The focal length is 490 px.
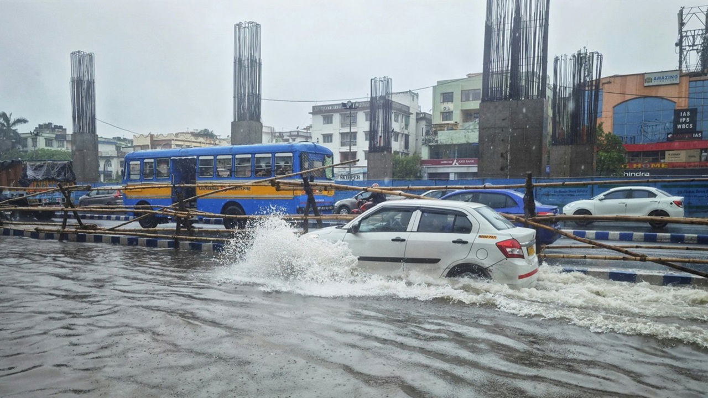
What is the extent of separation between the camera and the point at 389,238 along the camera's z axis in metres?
7.24

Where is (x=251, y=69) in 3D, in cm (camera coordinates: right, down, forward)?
(-582, -737, 2811)

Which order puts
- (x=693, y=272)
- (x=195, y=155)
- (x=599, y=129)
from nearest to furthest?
(x=693, y=272) < (x=195, y=155) < (x=599, y=129)

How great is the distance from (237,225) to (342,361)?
9992mm

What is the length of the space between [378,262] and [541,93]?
46.0 ft

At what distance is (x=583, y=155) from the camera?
29.2 m

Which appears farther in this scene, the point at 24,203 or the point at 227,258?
the point at 24,203

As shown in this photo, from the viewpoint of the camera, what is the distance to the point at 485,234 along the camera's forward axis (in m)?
6.67

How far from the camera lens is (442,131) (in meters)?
51.8

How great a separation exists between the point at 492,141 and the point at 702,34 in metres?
34.0

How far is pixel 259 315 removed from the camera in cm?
580

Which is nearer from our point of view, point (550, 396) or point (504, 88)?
point (550, 396)

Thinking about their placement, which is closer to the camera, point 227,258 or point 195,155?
point 227,258

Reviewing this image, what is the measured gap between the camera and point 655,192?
53.5 feet

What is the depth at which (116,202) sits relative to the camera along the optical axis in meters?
26.1

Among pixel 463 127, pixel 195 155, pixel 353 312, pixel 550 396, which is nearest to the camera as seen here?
pixel 550 396

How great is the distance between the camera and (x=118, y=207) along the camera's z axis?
13.5 m

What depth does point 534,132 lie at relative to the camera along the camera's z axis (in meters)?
18.7

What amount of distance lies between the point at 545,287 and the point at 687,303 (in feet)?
5.66

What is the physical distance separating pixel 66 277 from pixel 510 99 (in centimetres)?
1598

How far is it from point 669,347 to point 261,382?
12.7 feet

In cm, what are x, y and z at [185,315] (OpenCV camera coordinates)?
(-197, 137, 577)

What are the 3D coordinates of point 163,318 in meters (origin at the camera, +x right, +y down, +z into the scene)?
(-2.19, 1.38, 5.66)
